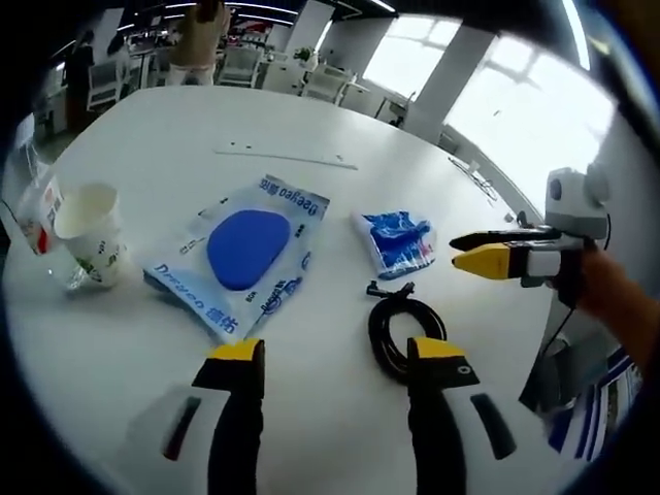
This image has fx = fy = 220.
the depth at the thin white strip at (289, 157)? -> 37.4 centimetres
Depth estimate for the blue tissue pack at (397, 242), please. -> 29.8 centimetres
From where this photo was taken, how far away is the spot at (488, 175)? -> 180.4 centimetres
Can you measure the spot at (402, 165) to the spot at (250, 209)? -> 51.0 centimetres
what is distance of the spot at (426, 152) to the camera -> 93.4 centimetres
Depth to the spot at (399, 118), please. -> 251.0 centimetres
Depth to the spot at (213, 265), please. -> 18.0 centimetres
